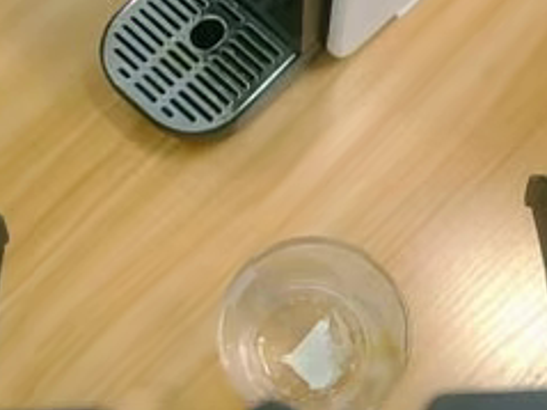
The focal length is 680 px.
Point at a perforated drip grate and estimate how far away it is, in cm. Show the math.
Position in the image: (191, 58)
Endpoints: (137, 107), (239, 5)
Span in the image = sqrt((239 - 137)**2 + (107 - 5)**2) = 144 px
Real span ~ 7.4 cm
Depth = focal length * real span / span in the image = 680 * 7.4 / 144 = 34.9 cm
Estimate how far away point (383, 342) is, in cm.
33.0
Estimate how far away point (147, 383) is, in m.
0.329
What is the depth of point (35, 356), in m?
0.332
